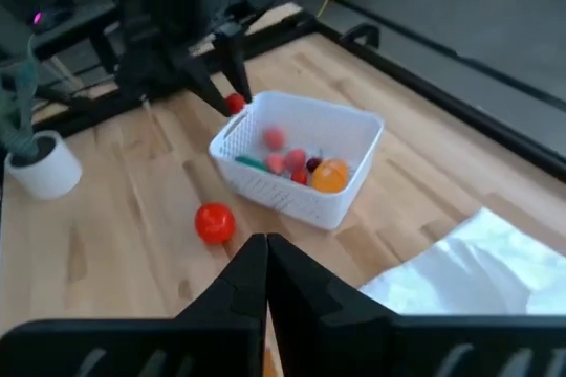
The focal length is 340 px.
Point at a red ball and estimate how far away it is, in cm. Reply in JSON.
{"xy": [215, 220], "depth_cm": 43.7}
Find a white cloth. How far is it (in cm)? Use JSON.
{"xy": [487, 271], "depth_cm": 33.3}
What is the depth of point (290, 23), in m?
0.801
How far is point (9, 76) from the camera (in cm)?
53.1
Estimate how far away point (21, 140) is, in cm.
51.8
